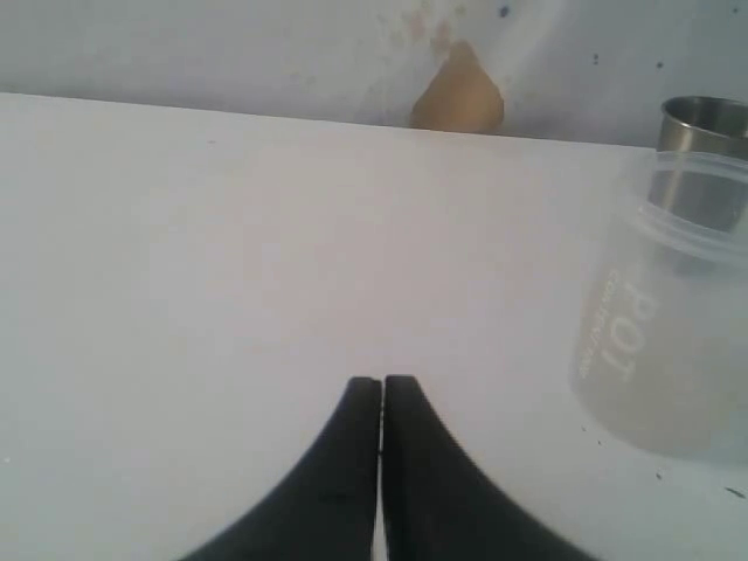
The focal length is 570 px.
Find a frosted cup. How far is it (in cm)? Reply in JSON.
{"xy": [660, 357], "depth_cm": 28.1}
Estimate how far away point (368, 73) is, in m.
0.69
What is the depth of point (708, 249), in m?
0.24
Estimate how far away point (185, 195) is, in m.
0.52
